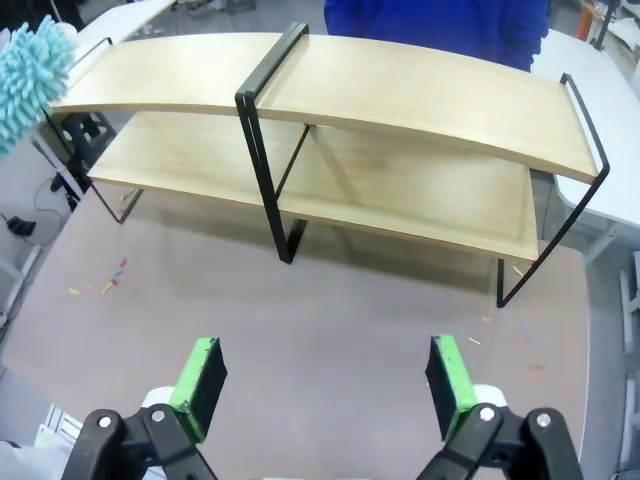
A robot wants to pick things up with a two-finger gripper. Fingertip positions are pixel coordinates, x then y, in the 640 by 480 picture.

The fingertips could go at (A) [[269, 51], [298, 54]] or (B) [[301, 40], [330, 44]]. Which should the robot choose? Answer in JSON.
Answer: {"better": "A", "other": "finger_hits_object"}

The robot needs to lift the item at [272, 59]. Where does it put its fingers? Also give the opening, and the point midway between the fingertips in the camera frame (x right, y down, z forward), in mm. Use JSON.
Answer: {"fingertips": [[267, 49], [293, 67]], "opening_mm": 71, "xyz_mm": [-53, -247, 426]}

